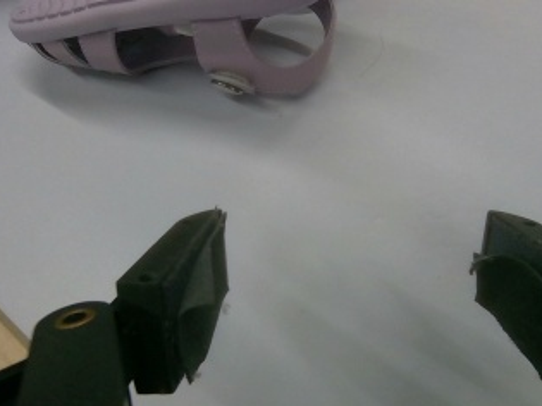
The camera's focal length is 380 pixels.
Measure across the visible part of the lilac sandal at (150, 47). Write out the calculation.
Real size ~ 14.5 cm
Endpoints: (33, 47), (331, 47)
Size in the image = 331 - 33 = 298 px
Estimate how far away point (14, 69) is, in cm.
20.8
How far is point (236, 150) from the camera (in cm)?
17.2
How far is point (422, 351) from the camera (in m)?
0.123
